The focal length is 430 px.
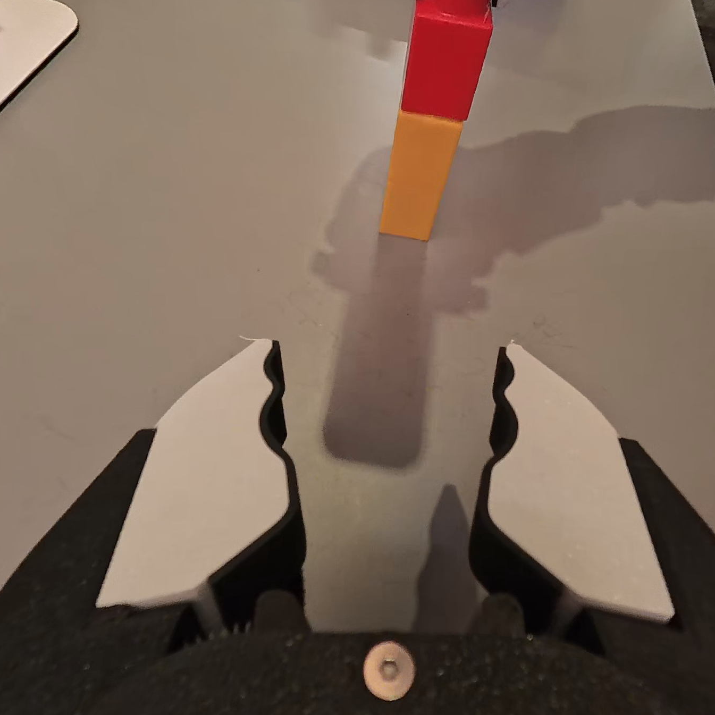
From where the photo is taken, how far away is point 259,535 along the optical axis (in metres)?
0.069

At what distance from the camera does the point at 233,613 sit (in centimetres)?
6.6

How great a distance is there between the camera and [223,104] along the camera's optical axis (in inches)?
12.41

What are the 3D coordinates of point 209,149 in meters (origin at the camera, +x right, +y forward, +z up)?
(-0.092, 0.293, 0.134)

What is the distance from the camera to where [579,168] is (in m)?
0.318

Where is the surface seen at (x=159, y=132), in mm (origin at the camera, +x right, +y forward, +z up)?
(-124, 296, 144)

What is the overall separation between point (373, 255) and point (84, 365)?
16.0 centimetres

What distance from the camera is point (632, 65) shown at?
39.9cm

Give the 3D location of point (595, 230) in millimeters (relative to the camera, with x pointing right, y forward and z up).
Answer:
(167, 286, 87)

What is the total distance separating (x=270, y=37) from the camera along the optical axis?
36.0 cm

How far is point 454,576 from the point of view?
17.8 cm

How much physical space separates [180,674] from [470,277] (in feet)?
0.800

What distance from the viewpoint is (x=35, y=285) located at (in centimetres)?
23.5

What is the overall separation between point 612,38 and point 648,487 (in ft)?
1.733

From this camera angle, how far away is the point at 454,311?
0.805ft

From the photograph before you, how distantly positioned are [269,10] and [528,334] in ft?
1.155

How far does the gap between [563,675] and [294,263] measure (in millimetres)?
234
